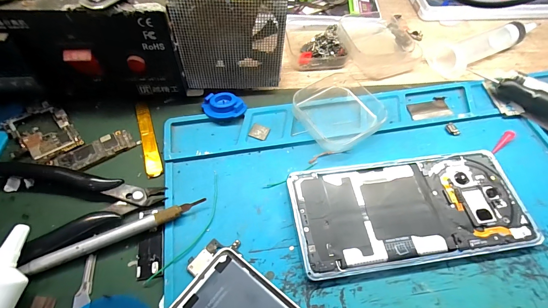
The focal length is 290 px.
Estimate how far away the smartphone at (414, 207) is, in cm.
20.2
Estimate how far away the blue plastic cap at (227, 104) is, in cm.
24.1
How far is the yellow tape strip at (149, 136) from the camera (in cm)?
22.9
